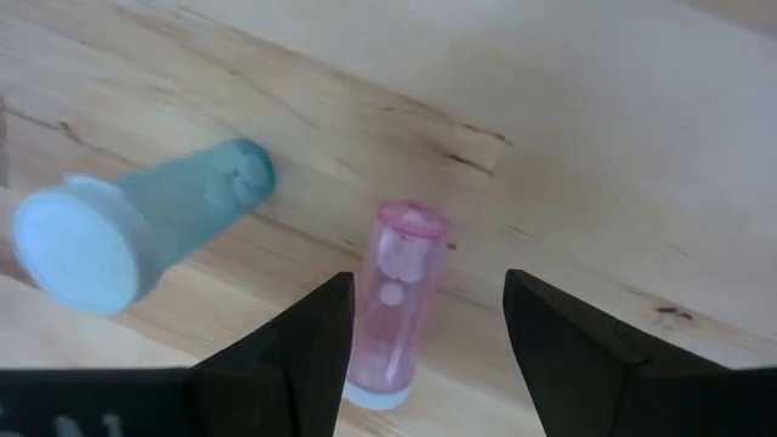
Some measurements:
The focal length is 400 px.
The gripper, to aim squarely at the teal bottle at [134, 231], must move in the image up.
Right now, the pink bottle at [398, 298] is 0.014 m from the gripper tips.
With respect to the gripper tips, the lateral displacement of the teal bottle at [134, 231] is 0.055 m left.
